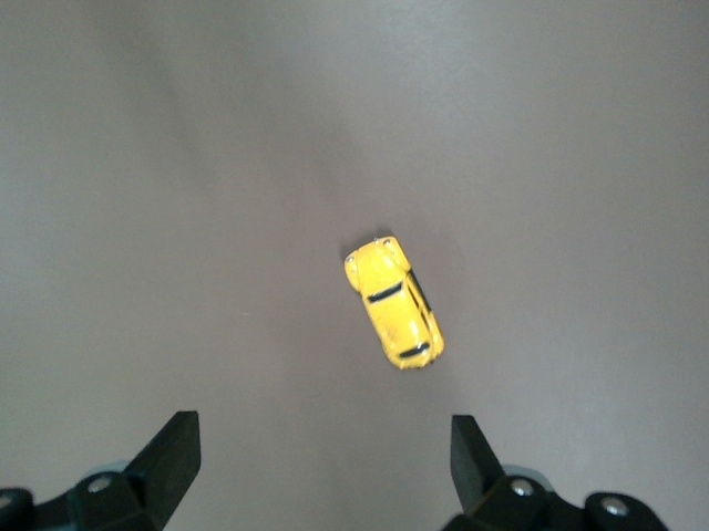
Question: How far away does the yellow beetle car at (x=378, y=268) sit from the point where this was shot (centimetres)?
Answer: The depth is 31.5 cm.

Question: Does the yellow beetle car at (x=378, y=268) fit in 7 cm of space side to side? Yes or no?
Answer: Yes.

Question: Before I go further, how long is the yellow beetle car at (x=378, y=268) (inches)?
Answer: around 4.0 in

